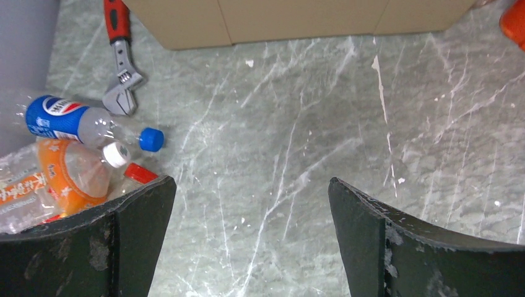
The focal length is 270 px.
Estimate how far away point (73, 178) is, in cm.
30.3
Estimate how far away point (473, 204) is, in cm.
31.9
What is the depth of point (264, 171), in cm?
35.2
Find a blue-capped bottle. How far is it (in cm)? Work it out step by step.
Position in the image: (37, 114)
Endpoints: (77, 140), (84, 105)
Size in the image = sqrt((84 - 77)^2 + (140 - 105)^2) = 36 px
Real size: about 4.5 cm
Distance from the camera = focal length * real size / size in the image = 270 * 4.5 / 36 = 33.8 cm
